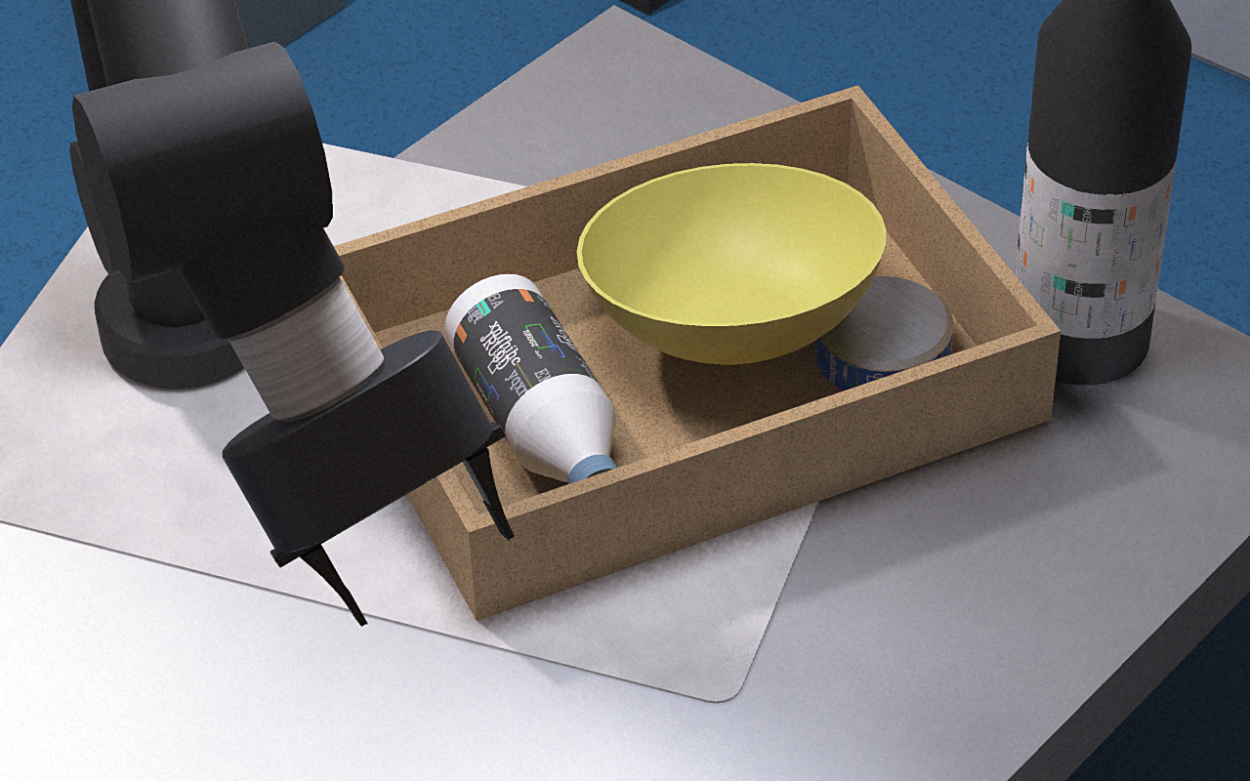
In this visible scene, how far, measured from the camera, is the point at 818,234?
1.82m

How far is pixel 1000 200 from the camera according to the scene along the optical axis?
3150 millimetres

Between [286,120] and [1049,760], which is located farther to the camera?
[1049,760]

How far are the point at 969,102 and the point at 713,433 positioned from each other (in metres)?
1.58

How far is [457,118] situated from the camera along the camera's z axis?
6.550ft

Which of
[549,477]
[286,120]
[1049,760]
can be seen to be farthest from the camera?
[549,477]

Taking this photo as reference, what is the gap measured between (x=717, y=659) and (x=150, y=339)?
1.377 feet

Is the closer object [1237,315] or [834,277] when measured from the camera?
[834,277]

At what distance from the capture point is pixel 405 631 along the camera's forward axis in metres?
1.66

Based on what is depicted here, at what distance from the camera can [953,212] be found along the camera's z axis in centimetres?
179.7

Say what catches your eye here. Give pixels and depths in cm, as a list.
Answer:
- can (886, 334): 177.4 cm
- bowl (732, 260): 183.8 cm

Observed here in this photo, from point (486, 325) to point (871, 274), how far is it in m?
0.23

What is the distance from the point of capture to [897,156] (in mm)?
1839

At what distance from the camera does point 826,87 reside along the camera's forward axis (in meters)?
3.30

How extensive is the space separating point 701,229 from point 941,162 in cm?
139.8

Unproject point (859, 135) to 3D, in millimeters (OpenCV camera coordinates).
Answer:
(153, -167, 1887)

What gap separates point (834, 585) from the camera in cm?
168.1

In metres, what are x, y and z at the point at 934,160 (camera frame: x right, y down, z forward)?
(0.342, -0.255, 3.201)
